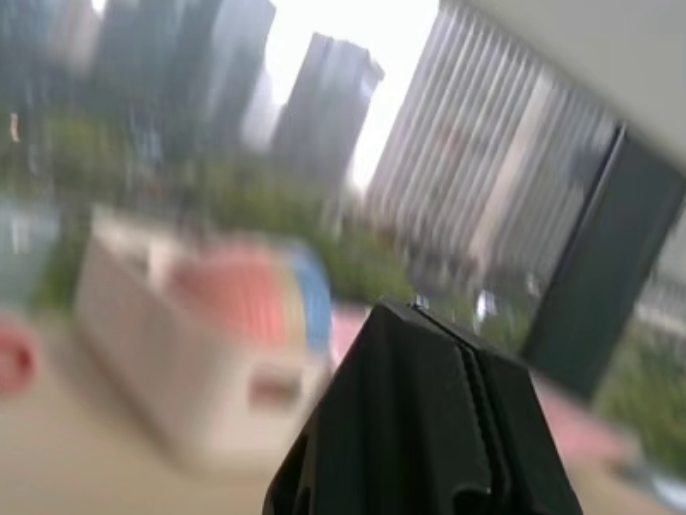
Operator: Is the surface at 391,471 out past 100 millimetres from the camera?
Robot: Nope
Operator: I'd like the distance from the camera to the surface at 350,373. Roughly is fine.
Robot: Roughly 75 millimetres
Operator: need distance the surface at 350,373 to the surface at 443,393
Roughly is fine.
Robot: Roughly 12 millimetres
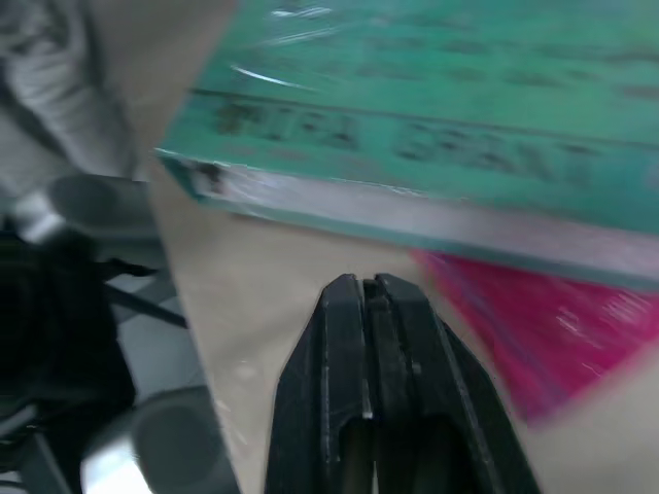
Operator: Is the surface at 98,438 out past 400 millimetres from the camera?
Robot: Nope
Operator: I'd like the distance from the camera to the surface at 415,96. Roughly is fine.
Robot: Roughly 130 millimetres
Operator: need distance the surface at 415,96 to the surface at 618,177
Roughly is fine.
Robot: Roughly 62 millimetres
